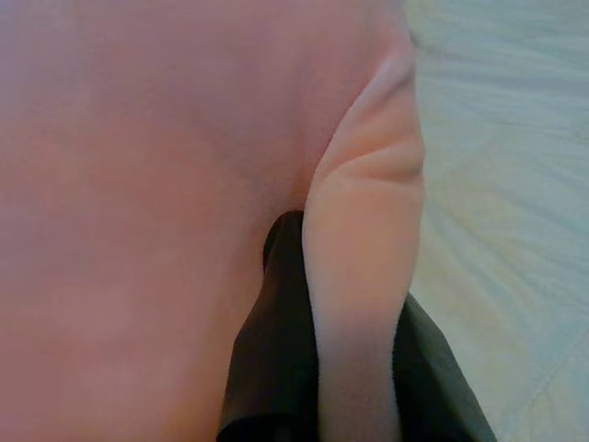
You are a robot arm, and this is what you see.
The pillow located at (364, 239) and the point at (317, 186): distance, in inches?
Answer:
0.7 in.
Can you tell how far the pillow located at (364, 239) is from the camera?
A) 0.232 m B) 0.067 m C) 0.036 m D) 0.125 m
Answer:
B
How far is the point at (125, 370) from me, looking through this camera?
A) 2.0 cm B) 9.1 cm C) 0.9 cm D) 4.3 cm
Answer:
B
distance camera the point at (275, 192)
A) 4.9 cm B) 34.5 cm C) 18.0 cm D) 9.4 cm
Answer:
D
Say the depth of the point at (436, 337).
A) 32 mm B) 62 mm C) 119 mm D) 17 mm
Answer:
B
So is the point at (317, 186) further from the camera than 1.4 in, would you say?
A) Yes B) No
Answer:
A
